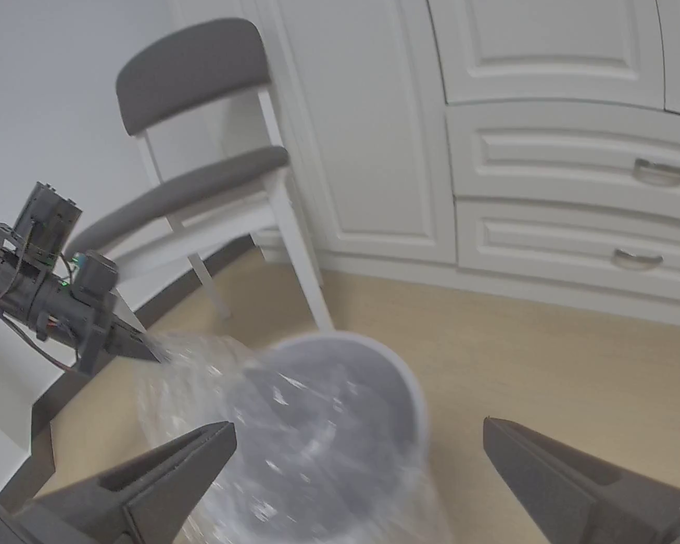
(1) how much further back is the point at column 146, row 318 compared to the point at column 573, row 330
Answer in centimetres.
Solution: 46.8
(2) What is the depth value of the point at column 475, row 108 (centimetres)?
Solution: 41.4
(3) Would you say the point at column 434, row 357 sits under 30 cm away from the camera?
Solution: No
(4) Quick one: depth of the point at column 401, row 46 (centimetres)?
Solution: 42.4
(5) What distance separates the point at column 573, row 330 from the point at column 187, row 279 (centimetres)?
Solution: 131.0
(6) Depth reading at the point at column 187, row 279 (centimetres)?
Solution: 106.6
